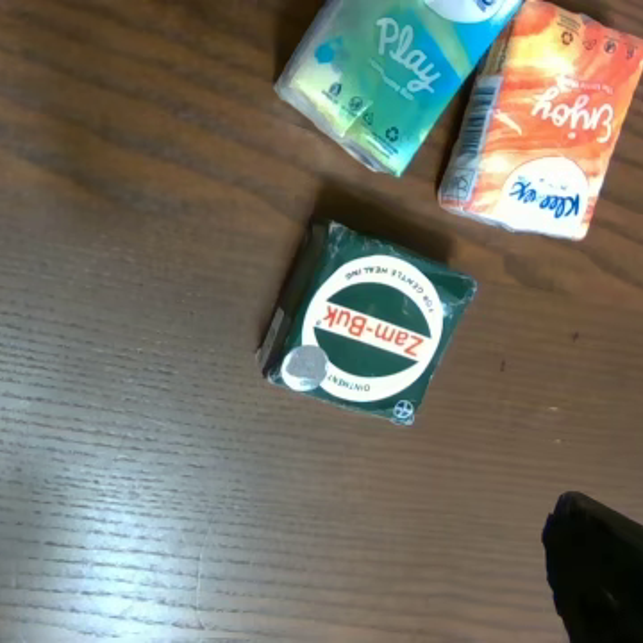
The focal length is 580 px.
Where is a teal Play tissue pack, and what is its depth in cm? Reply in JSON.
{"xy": [390, 52], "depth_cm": 18.1}
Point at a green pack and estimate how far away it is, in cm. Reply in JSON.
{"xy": [374, 302], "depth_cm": 20.6}
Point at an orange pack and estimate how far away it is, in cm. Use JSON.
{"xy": [556, 83], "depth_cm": 20.0}
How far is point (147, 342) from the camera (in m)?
0.219
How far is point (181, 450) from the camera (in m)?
0.232
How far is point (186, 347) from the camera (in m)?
0.223
